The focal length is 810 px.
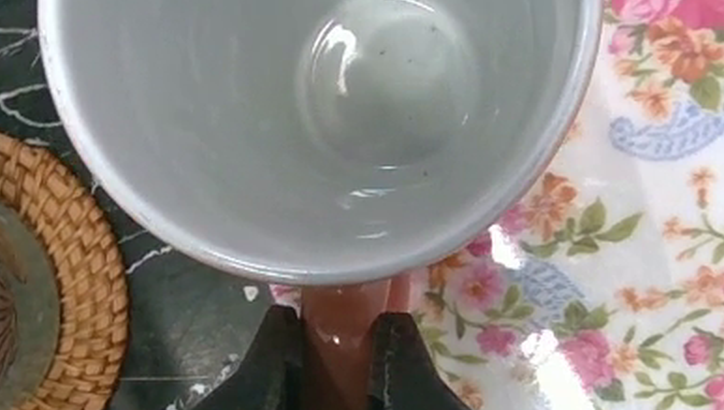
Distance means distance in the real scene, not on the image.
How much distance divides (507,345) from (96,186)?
0.126 meters

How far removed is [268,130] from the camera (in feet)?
0.514

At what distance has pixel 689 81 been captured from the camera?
21.8cm

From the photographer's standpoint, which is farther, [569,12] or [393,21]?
[393,21]

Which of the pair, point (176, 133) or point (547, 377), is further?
point (547, 377)

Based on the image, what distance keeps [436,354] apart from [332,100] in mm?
91

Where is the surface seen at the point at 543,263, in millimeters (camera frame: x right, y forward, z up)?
(50, 223, -16)

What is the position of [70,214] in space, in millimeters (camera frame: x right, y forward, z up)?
(-82, 231, -3)

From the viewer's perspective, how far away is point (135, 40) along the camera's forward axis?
0.133 metres

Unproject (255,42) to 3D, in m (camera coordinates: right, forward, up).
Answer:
(-0.020, 0.155, 0.031)

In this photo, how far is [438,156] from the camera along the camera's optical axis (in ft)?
0.526

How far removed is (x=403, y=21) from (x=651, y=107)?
90 millimetres

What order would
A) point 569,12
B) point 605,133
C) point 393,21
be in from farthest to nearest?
1. point 605,133
2. point 393,21
3. point 569,12

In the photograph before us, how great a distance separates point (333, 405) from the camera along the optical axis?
0.128 meters

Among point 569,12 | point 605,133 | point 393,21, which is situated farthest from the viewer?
point 605,133

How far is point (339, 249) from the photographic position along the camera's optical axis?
5.04 inches

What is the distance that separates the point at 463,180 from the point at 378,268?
0.028 m

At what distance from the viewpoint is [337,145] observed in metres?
0.168

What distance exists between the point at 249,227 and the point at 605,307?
12.8 centimetres

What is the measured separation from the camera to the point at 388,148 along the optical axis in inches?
6.54

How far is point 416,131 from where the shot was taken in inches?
6.47
